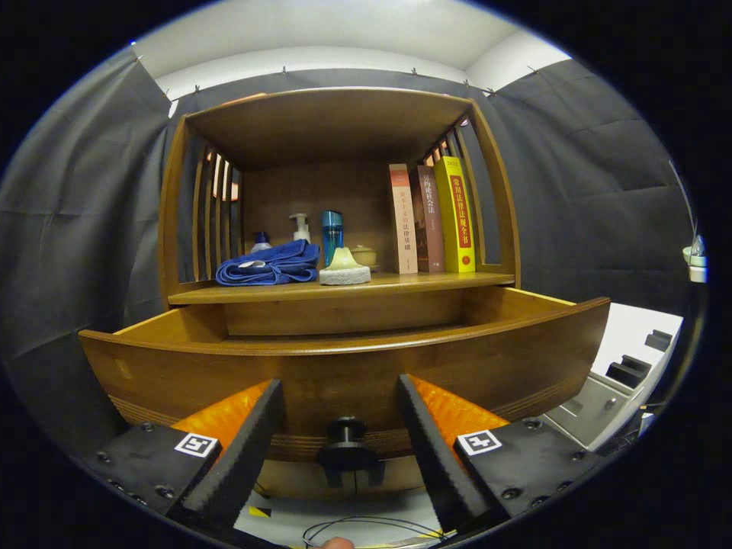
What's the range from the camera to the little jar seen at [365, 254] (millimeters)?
The depth is 611mm.
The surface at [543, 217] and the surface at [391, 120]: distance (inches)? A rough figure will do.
Looks like 48in.
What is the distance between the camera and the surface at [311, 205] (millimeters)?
The depth is 680mm.
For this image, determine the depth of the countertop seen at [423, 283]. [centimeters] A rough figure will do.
That's 35cm.
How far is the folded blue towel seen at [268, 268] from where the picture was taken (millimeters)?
Depth: 417mm.
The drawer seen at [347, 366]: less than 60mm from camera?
no
